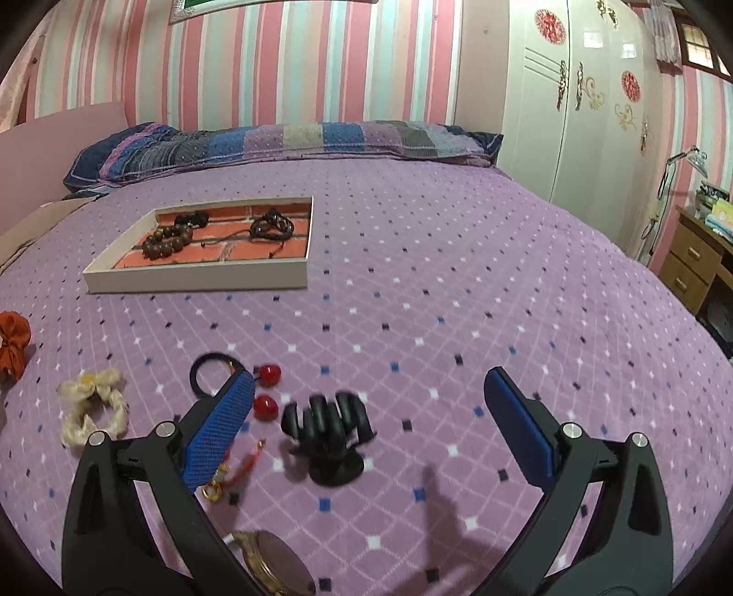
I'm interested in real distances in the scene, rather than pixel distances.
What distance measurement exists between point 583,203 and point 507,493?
178.9cm

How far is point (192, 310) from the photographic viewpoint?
0.251 metres

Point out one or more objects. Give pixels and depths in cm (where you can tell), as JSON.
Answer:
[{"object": "cream flower scrunchie", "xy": [92, 406]}, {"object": "white wardrobe", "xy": [573, 101], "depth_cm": 91.7}, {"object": "gold watch", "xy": [275, 564]}, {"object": "dark cord bracelet", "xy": [270, 225]}, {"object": "wooden dresser", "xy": [697, 262]}]

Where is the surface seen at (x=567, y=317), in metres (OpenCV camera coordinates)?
(0.232, 0.030, 0.265)

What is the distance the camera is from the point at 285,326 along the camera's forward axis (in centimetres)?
24.5

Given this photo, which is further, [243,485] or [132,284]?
[132,284]

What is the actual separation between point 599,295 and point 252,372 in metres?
0.446

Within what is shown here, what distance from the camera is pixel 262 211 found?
18.53 inches

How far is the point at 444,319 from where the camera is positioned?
25.9 centimetres

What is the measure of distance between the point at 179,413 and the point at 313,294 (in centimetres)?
17.7

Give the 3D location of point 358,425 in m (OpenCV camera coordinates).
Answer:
(-0.004, 0.062, 0.123)

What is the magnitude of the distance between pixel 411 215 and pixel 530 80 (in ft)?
3.879

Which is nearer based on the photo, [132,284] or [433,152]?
[132,284]

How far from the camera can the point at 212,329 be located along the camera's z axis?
0.231 m

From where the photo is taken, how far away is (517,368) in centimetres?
20.5

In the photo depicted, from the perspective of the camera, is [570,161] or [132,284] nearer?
[132,284]

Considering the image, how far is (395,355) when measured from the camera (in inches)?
8.70

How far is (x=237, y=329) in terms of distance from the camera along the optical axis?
23.5cm
